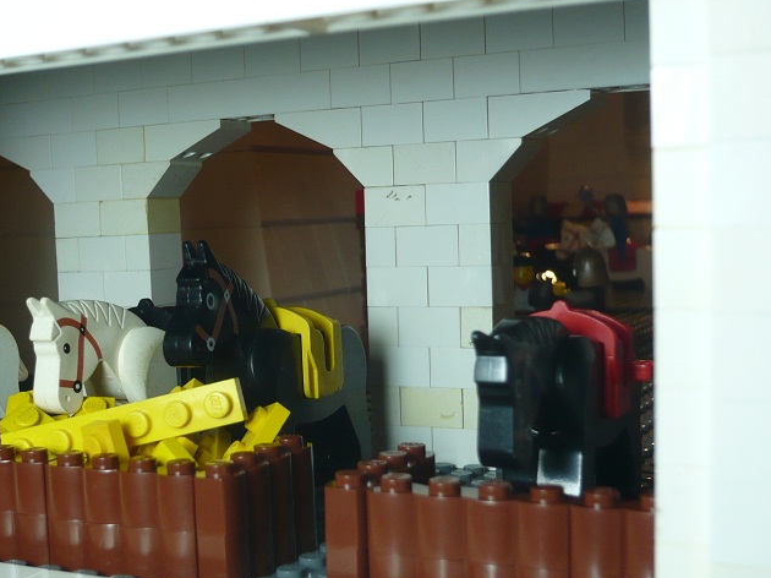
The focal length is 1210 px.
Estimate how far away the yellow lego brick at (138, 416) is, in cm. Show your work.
Endpoints: (0, 429), (246, 412)
True size: about 4.7 cm
Size in the image = sqrt((246 - 0)^2 + (429 - 412)^2) = 247 px
Depth = focal length * true size / size in the image = 1210 * 4.7 / 247 = 23.0 cm
